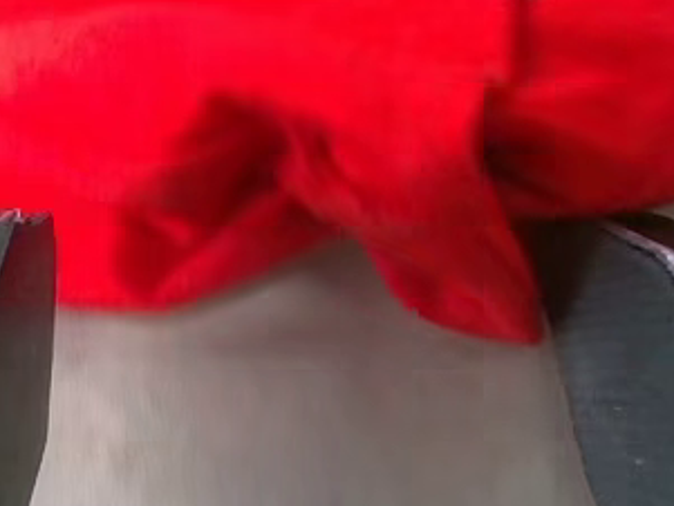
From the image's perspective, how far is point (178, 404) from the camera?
108 millimetres

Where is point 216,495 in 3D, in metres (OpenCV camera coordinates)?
(-0.014, 0.028, 0.103)

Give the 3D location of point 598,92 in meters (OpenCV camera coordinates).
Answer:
(0.022, -0.014, 0.079)

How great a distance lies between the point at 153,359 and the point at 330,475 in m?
0.026

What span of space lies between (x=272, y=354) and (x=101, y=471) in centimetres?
2.5

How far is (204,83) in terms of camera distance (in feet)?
0.274

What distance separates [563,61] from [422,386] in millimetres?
41

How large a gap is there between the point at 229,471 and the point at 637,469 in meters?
0.045

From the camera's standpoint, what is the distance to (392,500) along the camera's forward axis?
3.95 inches

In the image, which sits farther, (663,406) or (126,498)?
(126,498)

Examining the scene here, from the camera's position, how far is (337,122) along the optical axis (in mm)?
78

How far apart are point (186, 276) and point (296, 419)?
0.021m

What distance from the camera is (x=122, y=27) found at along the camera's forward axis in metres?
0.093

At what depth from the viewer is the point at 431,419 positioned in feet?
0.337

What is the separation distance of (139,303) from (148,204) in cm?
1.6

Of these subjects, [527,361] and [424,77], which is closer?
[424,77]

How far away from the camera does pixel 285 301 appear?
0.110 meters

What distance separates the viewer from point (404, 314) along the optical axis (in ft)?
0.352

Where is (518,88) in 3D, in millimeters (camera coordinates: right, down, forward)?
(15, -14, 79)

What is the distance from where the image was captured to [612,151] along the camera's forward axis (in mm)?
80
